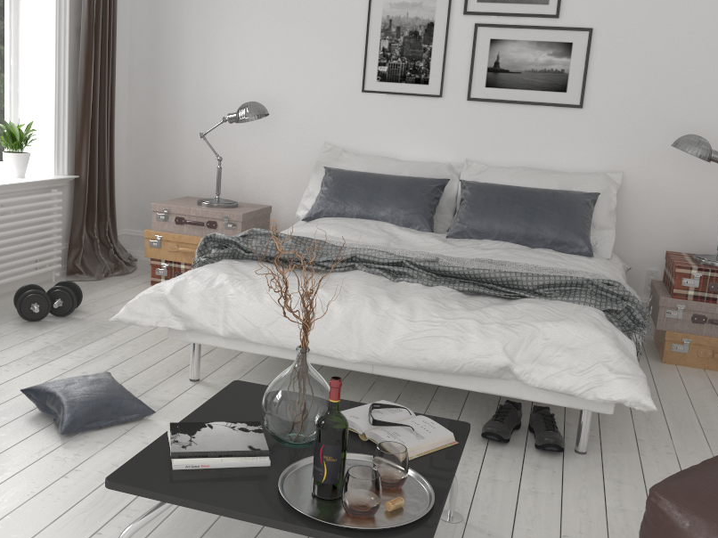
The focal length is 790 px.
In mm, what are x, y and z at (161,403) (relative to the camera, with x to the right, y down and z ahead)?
(-821, 558, 3269)

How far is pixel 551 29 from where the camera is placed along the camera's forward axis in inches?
195

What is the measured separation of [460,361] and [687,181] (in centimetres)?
266

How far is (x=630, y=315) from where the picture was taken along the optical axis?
10.7ft

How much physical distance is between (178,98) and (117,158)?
0.65 meters

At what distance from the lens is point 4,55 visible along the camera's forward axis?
16.3 ft

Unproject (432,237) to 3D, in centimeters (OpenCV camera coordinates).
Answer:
(42, -18, 454)

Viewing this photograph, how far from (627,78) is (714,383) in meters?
1.91

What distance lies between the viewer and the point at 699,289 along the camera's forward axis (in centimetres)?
434

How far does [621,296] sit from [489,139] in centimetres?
212

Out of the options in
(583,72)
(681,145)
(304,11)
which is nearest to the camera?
(681,145)

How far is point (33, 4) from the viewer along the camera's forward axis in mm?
4938

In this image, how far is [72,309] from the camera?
4332mm

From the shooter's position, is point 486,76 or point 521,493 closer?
point 521,493

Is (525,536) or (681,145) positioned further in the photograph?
(681,145)

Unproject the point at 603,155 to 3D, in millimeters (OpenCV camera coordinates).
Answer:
(1533, -714, 5016)

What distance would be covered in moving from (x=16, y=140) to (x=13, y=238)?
66 centimetres

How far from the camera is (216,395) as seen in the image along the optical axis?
256cm

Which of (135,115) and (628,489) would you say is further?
(135,115)

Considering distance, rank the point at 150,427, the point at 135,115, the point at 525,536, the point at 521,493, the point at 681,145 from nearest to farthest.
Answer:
the point at 525,536 → the point at 521,493 → the point at 150,427 → the point at 681,145 → the point at 135,115

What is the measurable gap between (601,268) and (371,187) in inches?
56.3

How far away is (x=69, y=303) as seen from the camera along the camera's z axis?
4.31 m

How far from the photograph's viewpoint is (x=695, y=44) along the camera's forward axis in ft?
15.6
